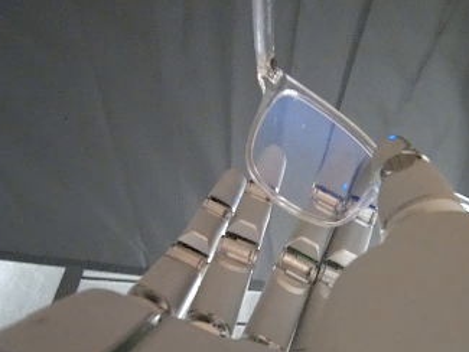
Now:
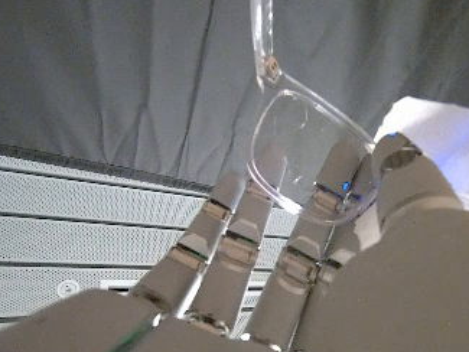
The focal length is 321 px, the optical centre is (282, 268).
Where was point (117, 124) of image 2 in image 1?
hidden
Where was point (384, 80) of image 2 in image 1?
out of view
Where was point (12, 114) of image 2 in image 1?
[163, 246]
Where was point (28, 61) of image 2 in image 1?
[181, 206]
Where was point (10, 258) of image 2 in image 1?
out of view
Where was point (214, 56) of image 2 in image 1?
hidden
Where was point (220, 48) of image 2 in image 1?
hidden
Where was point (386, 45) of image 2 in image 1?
out of view
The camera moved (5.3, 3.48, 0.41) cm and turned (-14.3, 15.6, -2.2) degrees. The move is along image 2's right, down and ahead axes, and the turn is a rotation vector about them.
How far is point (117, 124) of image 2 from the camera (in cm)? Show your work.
In image 1: hidden, so can't triangulate
Depth by eye ≈ 65.5 cm
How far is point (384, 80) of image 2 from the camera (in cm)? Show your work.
In image 1: out of view, so can't triangulate
Depth by eye ≈ 65.7 cm
